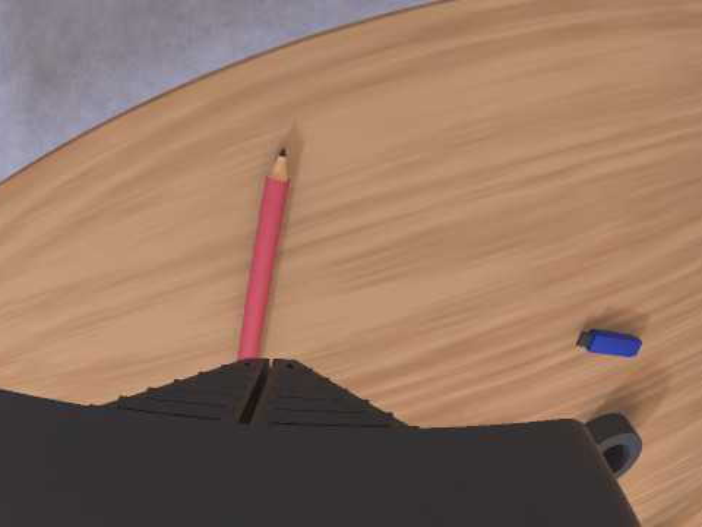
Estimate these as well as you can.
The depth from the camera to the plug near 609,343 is 8 in.
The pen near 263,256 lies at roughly 7 in from the camera.
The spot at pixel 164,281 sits 7 in from the camera.
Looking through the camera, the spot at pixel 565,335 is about 8 in away.
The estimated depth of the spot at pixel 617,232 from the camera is 7 in.
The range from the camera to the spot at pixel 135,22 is 35 in.
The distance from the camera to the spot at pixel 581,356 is 8 in.
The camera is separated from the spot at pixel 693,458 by 10 in.
